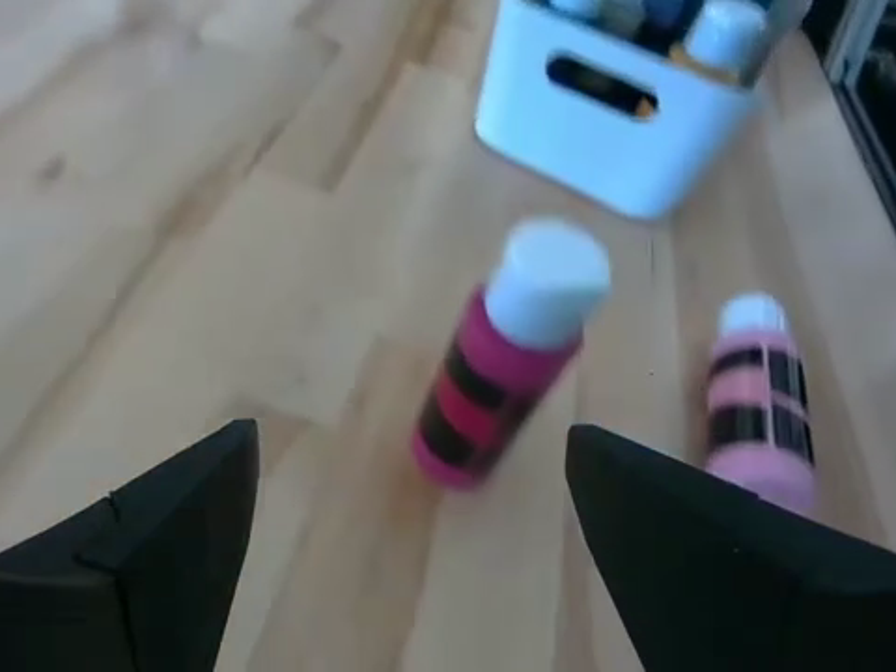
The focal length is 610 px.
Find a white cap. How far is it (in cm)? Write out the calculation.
Pixel: (551, 279)
Edges: (523, 346), (574, 228)
Span in pixels = √((574 - 523)² + (346 - 228)²) = 129 px
Actual span ≈ 3.4 cm
Distance = focal length · actual span / span in pixels = 610 · 3.4 / 129 = 16.1 cm
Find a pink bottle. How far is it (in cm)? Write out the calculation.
Pixel: (518, 336)
Edges: (458, 329), (555, 379)
Span in pixels = √((555 - 458)² + (379 - 329)²) = 109 px
Actual span ≈ 3.0 cm
Distance = focal length · actual span / span in pixels = 610 · 3.0 / 109 = 16.8 cm
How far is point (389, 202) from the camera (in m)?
0.315
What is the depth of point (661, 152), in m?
0.291
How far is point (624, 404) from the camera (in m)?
0.256
